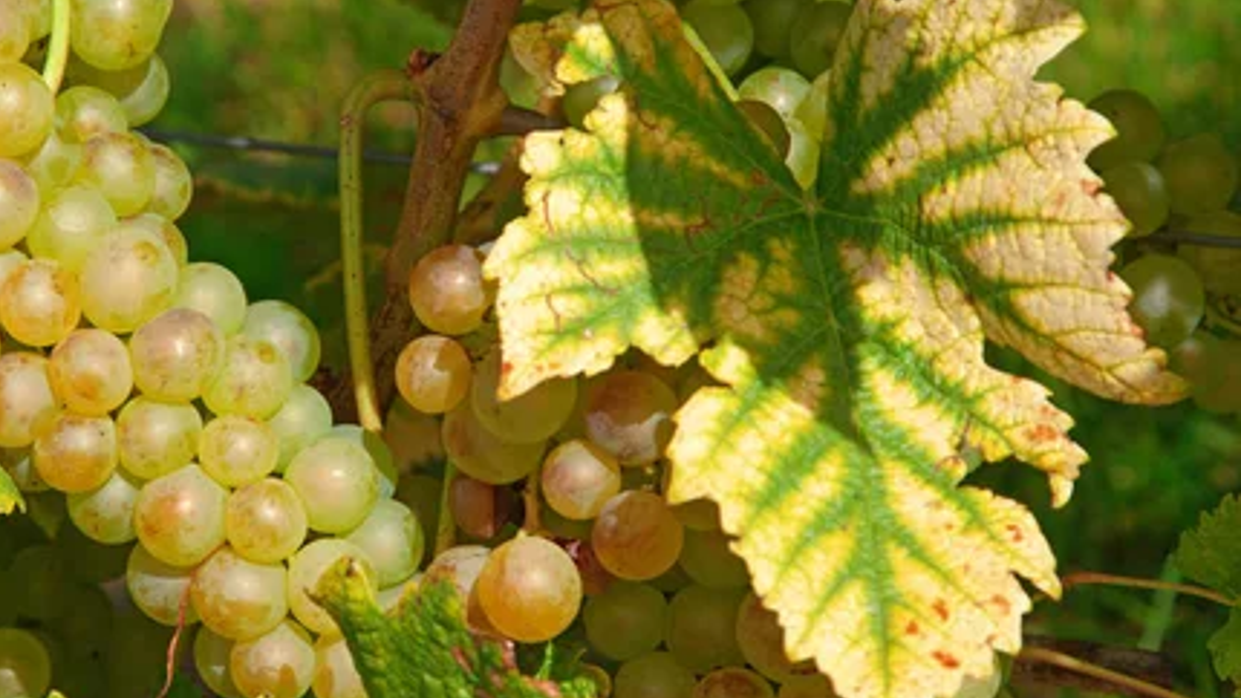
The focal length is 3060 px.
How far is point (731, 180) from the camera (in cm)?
43.7
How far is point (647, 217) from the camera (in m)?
0.431
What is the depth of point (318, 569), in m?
0.447
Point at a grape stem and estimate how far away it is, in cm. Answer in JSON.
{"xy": [356, 232], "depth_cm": 46.4}
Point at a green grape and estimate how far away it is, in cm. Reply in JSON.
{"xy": [122, 15], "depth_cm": 46.9}
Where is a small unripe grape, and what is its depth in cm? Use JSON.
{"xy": [180, 517], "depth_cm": 44.5}
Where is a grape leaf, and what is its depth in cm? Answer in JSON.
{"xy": [847, 312], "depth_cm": 43.2}
